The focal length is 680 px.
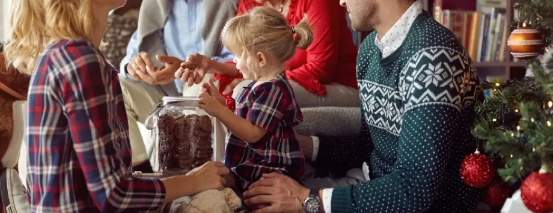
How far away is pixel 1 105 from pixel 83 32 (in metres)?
0.74

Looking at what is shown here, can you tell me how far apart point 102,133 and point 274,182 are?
0.48m

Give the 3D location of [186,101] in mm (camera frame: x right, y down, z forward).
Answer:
(-228, -13, 1705)

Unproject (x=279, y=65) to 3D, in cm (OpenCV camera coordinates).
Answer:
(1, -11, 182)

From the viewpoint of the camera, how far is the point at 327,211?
154 centimetres

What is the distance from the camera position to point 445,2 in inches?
134

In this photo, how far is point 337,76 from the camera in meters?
2.57

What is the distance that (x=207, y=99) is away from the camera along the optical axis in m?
1.63

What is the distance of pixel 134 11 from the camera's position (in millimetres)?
3250

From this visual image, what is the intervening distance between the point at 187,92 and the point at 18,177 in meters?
0.78

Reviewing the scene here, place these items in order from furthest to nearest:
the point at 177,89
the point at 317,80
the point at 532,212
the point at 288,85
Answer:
1. the point at 177,89
2. the point at 317,80
3. the point at 288,85
4. the point at 532,212

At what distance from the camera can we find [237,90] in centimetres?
225

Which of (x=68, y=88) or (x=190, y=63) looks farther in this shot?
(x=190, y=63)

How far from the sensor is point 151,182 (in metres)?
1.40

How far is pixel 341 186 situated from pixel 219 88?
0.68m

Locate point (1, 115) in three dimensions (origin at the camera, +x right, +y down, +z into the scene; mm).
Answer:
(-824, 26, 2023)

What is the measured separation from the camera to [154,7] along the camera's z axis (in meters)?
2.91

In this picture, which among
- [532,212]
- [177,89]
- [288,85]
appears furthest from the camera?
[177,89]

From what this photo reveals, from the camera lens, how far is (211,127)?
6.31ft

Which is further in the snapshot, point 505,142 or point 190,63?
point 190,63

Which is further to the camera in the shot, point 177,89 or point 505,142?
point 177,89

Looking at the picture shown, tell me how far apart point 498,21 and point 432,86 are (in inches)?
76.6

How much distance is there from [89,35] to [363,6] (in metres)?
0.68
